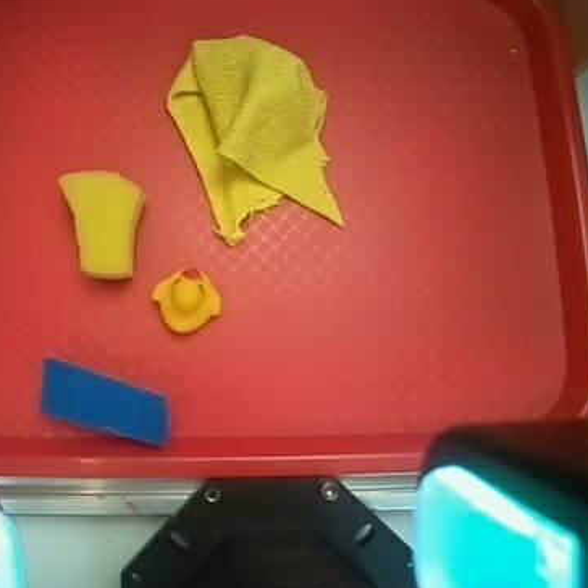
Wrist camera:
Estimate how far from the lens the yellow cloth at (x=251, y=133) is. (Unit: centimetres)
27.0 centimetres or so.
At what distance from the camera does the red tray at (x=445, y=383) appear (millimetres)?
About 291 millimetres from the camera.
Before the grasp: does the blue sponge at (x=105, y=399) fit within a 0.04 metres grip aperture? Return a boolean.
true
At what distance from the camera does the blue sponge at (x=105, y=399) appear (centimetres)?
It's about 26.9 centimetres away.
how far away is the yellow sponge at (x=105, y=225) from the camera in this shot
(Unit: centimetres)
It's roughly 27.3 centimetres from the lens.
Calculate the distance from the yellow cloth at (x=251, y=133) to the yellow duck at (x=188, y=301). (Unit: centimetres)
It's about 9.1 centimetres.
